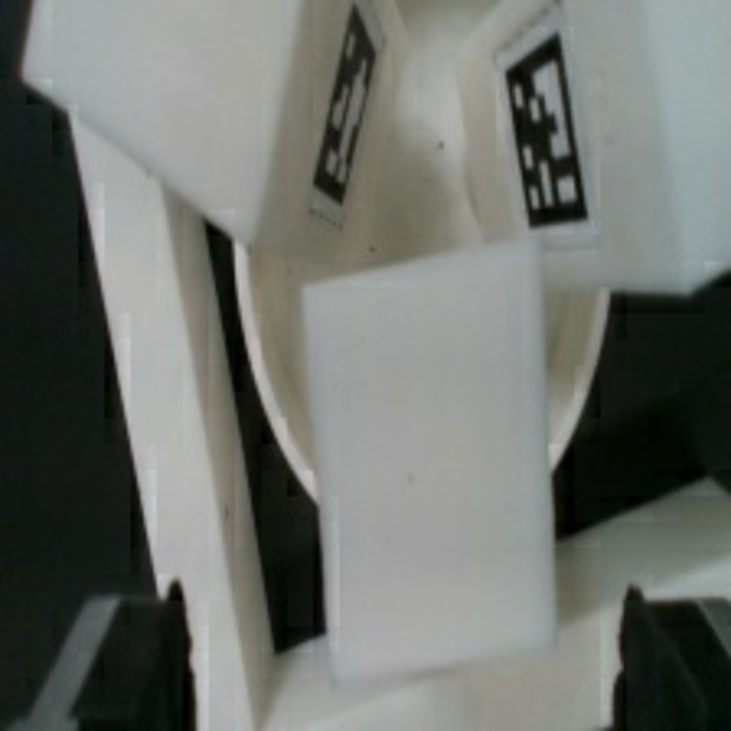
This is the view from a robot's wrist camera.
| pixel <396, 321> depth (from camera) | 7.6 cm |
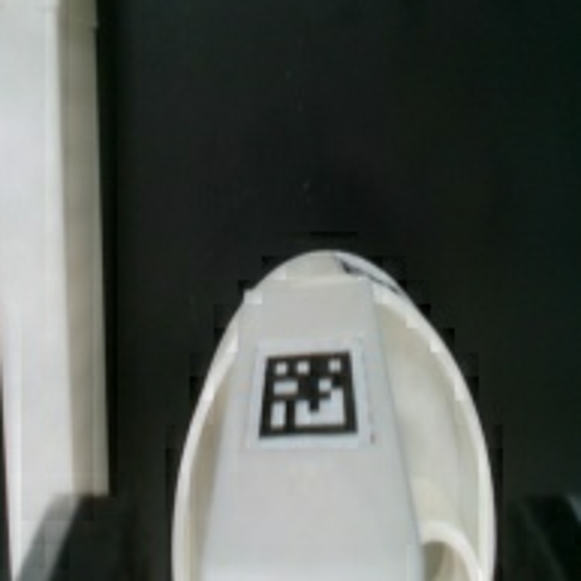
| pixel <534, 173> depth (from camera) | 17.0 cm |
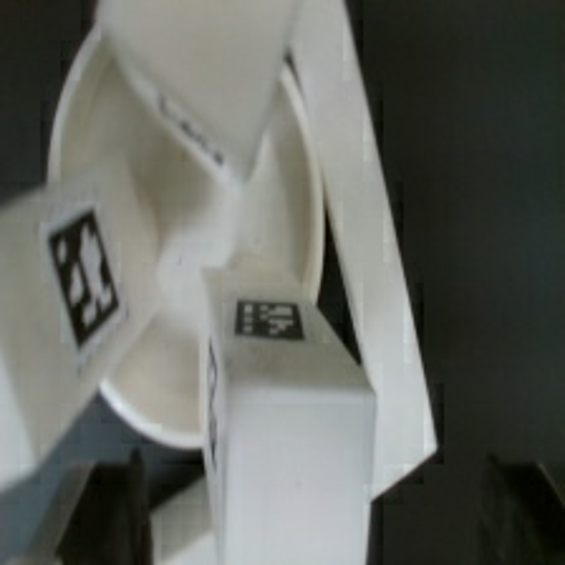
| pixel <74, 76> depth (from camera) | 14.3 cm |
